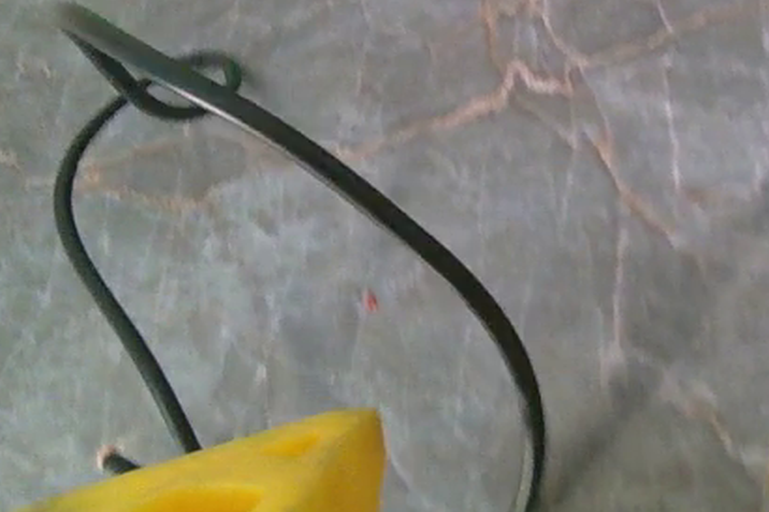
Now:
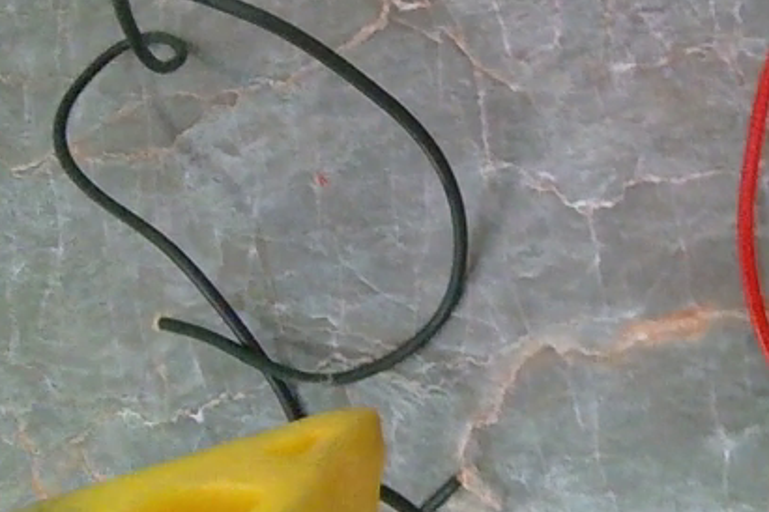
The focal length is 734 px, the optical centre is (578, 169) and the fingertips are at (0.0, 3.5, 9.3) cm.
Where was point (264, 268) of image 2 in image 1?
[269, 401]
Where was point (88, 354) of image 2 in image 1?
[38, 444]
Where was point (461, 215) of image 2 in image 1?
[537, 424]
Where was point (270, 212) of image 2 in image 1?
[294, 325]
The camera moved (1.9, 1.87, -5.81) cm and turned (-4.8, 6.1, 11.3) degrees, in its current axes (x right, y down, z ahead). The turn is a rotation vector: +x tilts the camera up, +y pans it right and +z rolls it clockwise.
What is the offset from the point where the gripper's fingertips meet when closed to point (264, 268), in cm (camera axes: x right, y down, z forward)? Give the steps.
Same point in image 1: (269, 401)
Lens distortion: small
With the camera's turn undone = (269, 401) rotated by (4.8, -6.1, -11.3) degrees = (230, 409)
Disparity in y = 409 − 268 = 141 px
Pixels from centre = 409 − 169 = 240 px
Depth = (focal length × move down − pixels from centre × move ahead) / disparity = (734 × 1.87 − 240 × (-5.81)) / 141 = (1372.58 − (-1394.4)) / 141 = 2766.98 / 141 = 19.6 cm
Right of the camera = (x − centre x) × depth / focal length = (264 − 578) × 19.6 / 734 = -8.4 cm
Down from the camera = (y − centre y) × depth / focal length = (268 − 169) × 19.6 / 734 = 2.6 cm
From the fingertips = (right, down, depth) − fingertips = (-8.4, 2.6, 19.6) − (0.0, 3.5, 9.3) = (-8.4, -0.9, 10.3) cm
Between the fingers? no
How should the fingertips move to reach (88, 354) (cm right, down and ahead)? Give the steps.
Same point in image 1: (38, 444)
Lens distortion: small
With the camera's turn undone = (38, 444) rotated by (4.8, -6.1, -11.3) degrees = (-6, 508)
Disparity in y = 508 − 354 = 154 px
Pixels from centre = 508 − 169 = 339 px
Depth = (focal length × move down − pixels from centre × move ahead) / disparity = (734 × 1.87 − 339 × (-5.81)) / 154 = (1372.58 − (-1969.59)) / 154 = 3342.17 / 154 = 21.7 cm
Right of the camera ≈ -14.7 cm
Down from the camera ≈ 5.5 cm
From the fingertips = (right, down, depth) − fingertips = (-14.7, 5.5, 21.7) − (0.0, 3.5, 9.3) = (-14.7, 2.0, 12.4) cm
Between the fingers? no
